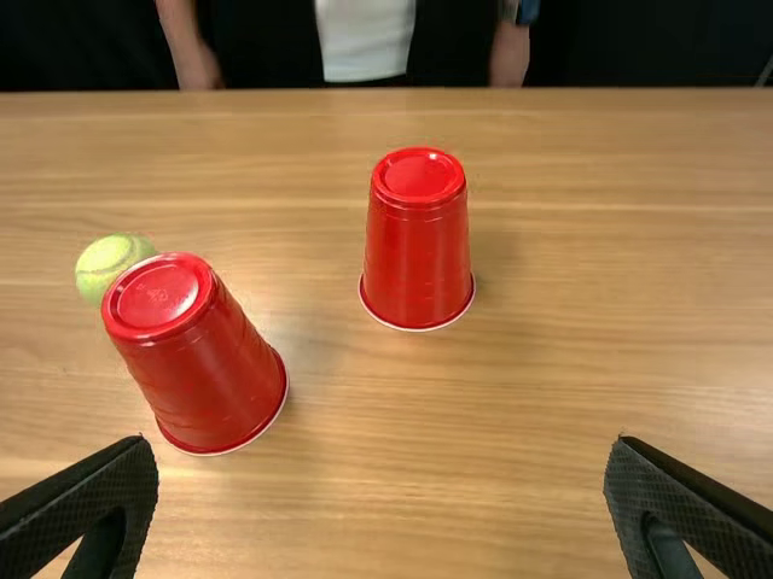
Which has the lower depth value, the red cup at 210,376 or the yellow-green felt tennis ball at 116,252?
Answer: The red cup is closer.
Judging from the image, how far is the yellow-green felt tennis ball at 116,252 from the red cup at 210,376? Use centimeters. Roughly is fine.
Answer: Around 15 centimeters, point to point.
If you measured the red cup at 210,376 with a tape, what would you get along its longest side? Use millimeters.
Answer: Estimated 137 millimeters.
